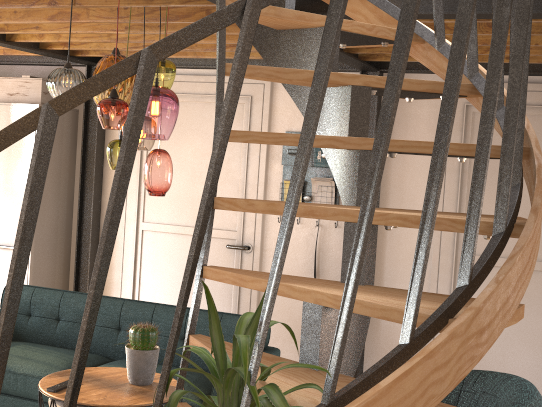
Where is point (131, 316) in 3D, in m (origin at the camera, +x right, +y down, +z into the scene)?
(-0.85, 0.69, 5.38)

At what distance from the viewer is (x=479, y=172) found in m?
2.34

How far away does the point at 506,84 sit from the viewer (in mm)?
6004

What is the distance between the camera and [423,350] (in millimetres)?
2123

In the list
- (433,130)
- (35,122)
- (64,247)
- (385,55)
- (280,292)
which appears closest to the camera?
(35,122)

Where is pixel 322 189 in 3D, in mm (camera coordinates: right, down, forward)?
(367, -102, 6427)

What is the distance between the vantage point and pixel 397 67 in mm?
2098

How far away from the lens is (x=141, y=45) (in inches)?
233

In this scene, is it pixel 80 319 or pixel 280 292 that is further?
pixel 80 319

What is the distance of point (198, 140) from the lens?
22.2 ft

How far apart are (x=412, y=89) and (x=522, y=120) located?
0.60 meters

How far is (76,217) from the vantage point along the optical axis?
7.17m

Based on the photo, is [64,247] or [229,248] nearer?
[229,248]

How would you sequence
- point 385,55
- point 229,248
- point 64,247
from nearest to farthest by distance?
point 385,55 → point 229,248 → point 64,247

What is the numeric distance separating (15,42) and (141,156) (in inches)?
56.8

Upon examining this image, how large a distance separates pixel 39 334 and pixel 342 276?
332 cm

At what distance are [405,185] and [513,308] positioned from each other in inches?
155

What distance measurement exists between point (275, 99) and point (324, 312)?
13.6 ft

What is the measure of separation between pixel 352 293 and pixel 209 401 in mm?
417

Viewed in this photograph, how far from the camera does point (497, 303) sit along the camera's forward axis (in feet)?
7.51

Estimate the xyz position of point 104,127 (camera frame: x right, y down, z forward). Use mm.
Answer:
(-758, -346, 3988)

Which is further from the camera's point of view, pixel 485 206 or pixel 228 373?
pixel 485 206

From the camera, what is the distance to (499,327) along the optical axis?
2.31 meters
